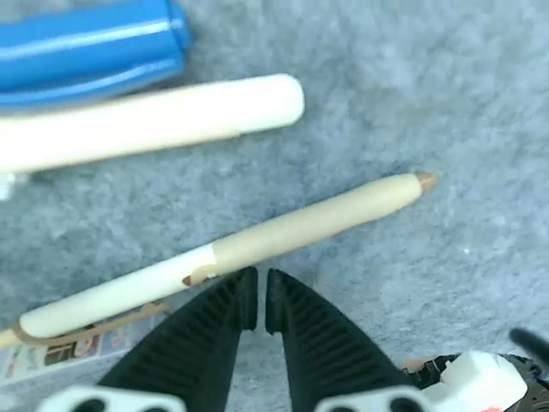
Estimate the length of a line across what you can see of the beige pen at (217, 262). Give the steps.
Real size ≈ 1.0 cm
Edges: (210, 242), (222, 274)
Apparent size = √((222 − 210)² + (274 − 242)²) = 34 px
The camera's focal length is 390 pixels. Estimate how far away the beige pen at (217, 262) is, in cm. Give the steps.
Depth = focal length × real size ÷ apparent size = 390 × 1.0 ÷ 34 = 11.5 cm
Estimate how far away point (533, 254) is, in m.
0.155
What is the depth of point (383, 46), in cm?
9.0
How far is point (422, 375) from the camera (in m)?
0.219
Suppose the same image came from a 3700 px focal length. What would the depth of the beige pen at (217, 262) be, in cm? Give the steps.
Depth = focal length × real size ÷ apparent size = 3700 × 1.0 ÷ 34 = 108.8 cm
